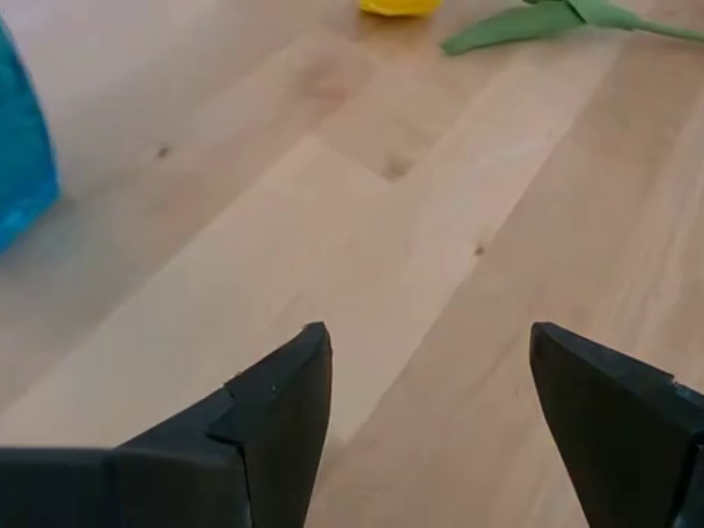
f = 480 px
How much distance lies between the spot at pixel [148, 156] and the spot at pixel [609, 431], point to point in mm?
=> 195 mm
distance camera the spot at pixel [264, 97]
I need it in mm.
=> 224 mm
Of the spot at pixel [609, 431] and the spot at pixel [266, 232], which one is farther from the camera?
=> the spot at pixel [266, 232]
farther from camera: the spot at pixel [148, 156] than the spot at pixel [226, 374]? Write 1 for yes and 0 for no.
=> 1
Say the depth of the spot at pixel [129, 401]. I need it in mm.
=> 157 mm
